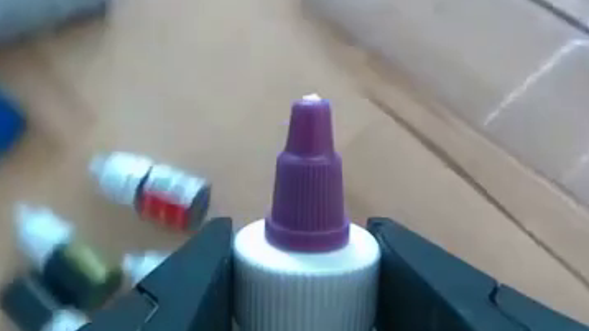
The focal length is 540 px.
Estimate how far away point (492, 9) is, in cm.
23.9
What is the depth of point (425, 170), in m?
0.213
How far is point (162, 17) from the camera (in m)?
0.252
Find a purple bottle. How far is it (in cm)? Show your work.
Pixel: (306, 218)
Edge pixels: (234, 275), (377, 275)
Size in the image = 377 - 234 = 143 px
Real size ~ 2.3 cm
Distance = focal length * real size / size in the image = 540 * 2.3 / 143 = 8.7 cm
